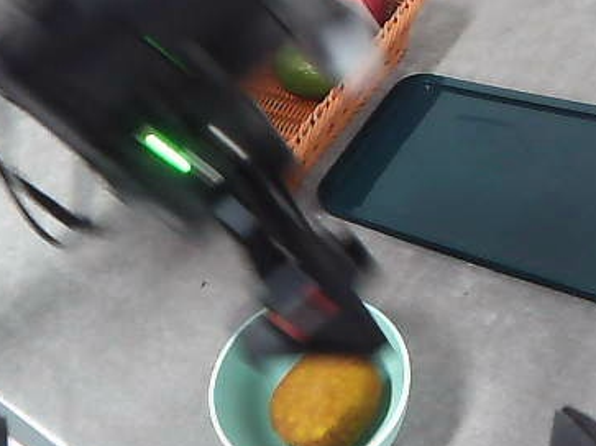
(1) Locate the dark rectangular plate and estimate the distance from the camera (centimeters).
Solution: x=529, y=184, 53.9 centimetres
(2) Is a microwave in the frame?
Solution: Nope.
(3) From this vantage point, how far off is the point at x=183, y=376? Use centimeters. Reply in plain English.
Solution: The picture puts the point at x=183, y=376 at a depth of 51.5 centimetres.
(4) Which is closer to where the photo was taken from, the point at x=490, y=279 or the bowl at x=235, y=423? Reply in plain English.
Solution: Comparing how far the point at x=490, y=279 and the bowl at x=235, y=423 are from the camera, the nearer is the bowl at x=235, y=423.
